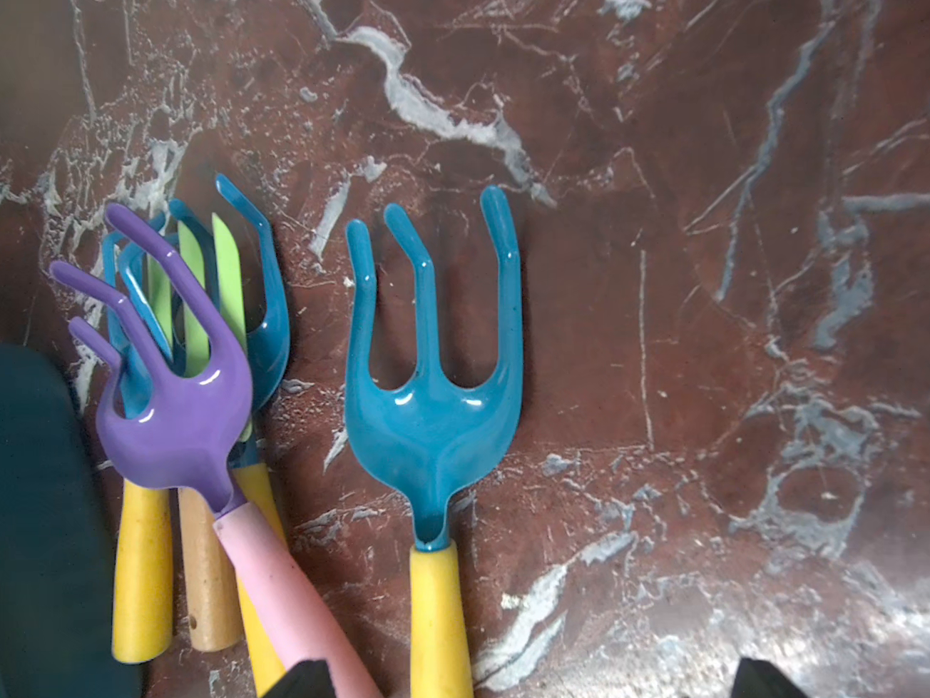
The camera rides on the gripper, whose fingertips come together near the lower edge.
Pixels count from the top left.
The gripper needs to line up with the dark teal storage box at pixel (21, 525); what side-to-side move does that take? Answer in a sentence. In the left-right direction, the dark teal storage box is displaced from the claw by 26.0 centimetres left.
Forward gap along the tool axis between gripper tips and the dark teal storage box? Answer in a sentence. To be level with the dark teal storage box, the gripper must still advance 13.0 centimetres.
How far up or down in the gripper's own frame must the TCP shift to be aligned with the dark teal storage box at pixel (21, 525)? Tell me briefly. It's 7.1 centimetres down.
